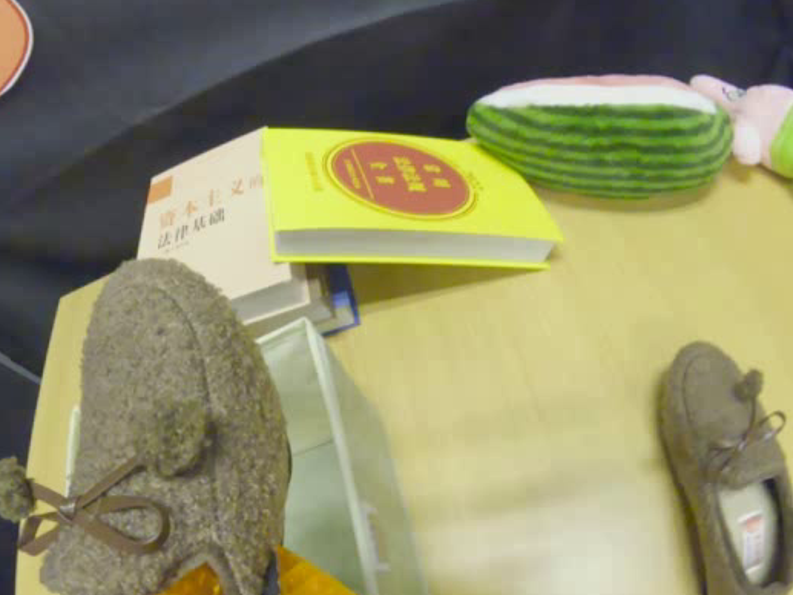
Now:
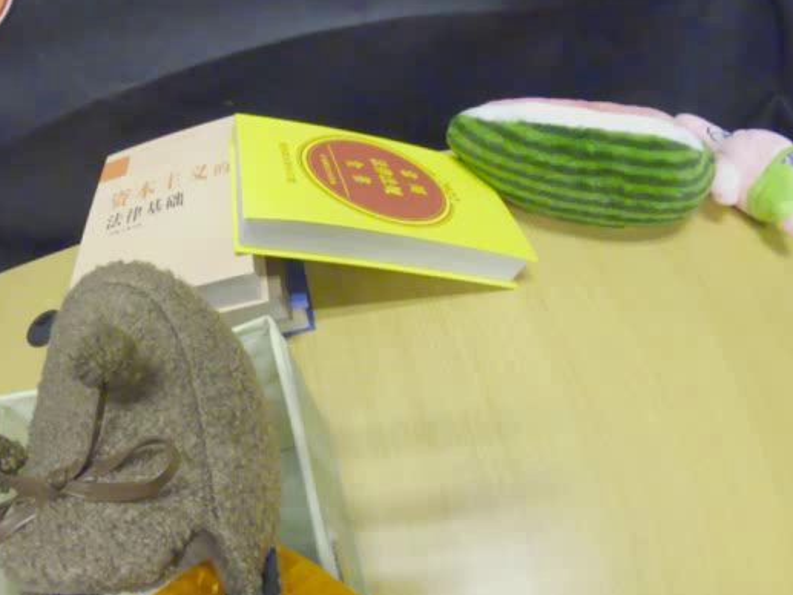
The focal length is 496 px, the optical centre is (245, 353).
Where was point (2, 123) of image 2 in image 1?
[47, 156]
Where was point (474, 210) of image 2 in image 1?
[498, 197]
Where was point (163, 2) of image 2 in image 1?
[176, 25]
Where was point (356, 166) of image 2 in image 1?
[380, 167]
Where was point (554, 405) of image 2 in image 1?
[592, 383]
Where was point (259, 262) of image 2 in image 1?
[298, 268]
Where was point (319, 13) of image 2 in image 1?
[326, 19]
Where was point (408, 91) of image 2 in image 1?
[428, 83]
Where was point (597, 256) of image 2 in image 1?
[628, 231]
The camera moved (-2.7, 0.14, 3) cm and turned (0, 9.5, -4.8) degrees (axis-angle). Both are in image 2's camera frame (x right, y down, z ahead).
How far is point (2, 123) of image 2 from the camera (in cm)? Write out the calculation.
Same point in image 1: (47, 156)
Lens distortion: too large to triangulate
Estimated depth ≈ 52.0 cm
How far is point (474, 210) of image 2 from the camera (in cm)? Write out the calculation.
Same point in image 1: (498, 197)
Lens distortion: too large to triangulate
Estimated depth ≈ 39.4 cm
